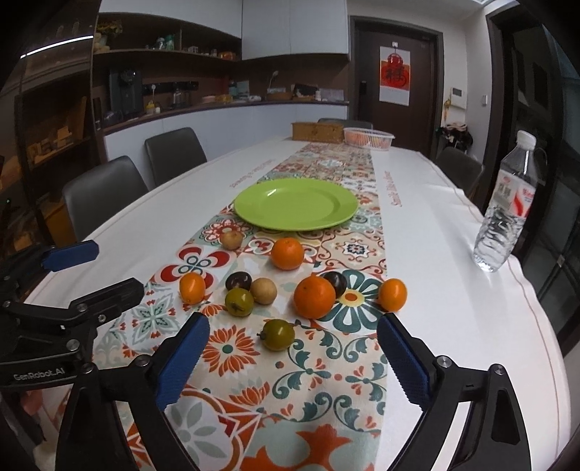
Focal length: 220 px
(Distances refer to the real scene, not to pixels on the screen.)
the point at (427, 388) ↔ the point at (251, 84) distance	2.66 meters.
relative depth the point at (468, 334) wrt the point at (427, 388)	0.12 meters.
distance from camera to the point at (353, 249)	0.30 meters.
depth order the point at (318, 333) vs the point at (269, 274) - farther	The point at (269, 274).
